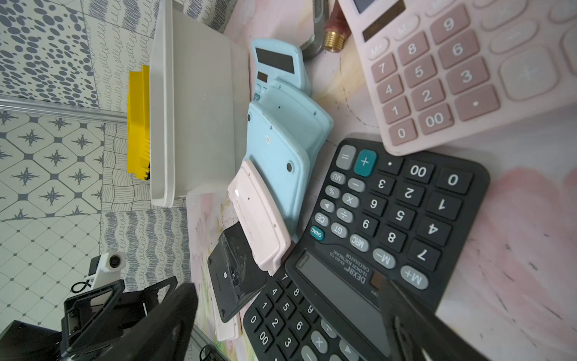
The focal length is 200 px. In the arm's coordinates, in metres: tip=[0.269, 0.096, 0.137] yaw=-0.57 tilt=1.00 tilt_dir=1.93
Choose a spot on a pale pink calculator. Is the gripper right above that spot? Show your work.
Pale pink calculator: pixel (469, 65)
Spot straight below the gripper: (388, 252)
Offset right in the picture: about 0.052 m
Offset up in the picture: about 0.119 m
Picture right, in the arm's axes = (cos(yaw), sin(yaw)) = (cos(-0.57), sin(-0.57)) = (0.842, -0.540)
Picture up, in the arm's axes = (-sin(yaw), cos(yaw)) = (0.540, 0.842)
Move = offset right * picture right + offset up * picture up = 0.052 * (0.842, -0.540) + 0.119 * (0.540, 0.842) = (0.108, 0.072) m
Goal = tip + move = (0.269, 0.096) + (0.108, 0.072) = (0.377, 0.168) m
Distance to move = sqrt(0.108^2 + 0.072^2) = 0.130 m
Lined up (within 0.02 m)? 0.130 >= 0.02, so no
